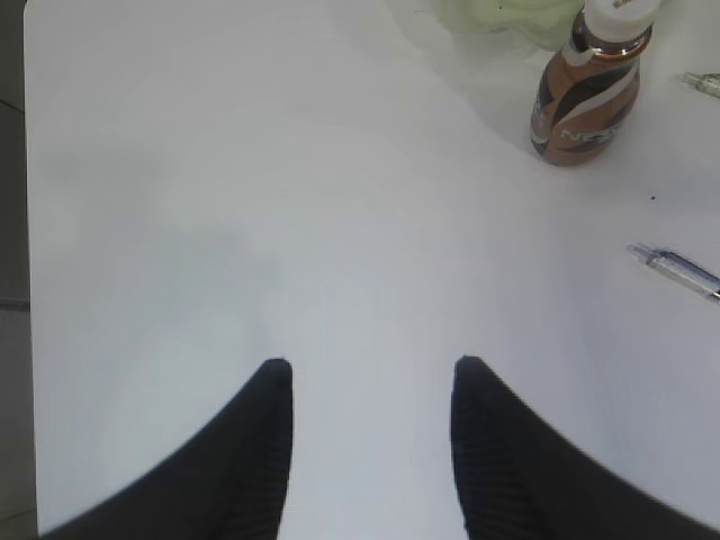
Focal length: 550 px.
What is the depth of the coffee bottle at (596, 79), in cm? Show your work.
Actual size ≈ 5.3 cm
Edge pixels: (545, 66), (638, 90)
Size in pixels = √((638 - 545)² + (90 - 66)²) = 96 px
Depth = focal length × actual size / size in pixels = 550 × 5.3 / 96 = 30.4 cm
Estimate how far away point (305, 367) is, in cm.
41.7
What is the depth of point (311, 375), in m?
0.415
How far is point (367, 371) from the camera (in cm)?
40.7
